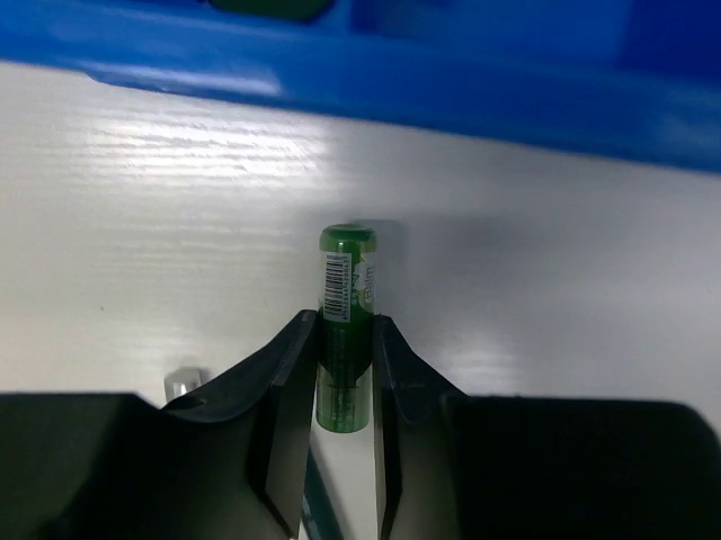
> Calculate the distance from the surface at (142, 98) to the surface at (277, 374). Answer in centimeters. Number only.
10.9
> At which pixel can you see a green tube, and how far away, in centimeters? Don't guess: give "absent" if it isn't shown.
(347, 281), 13.4 cm
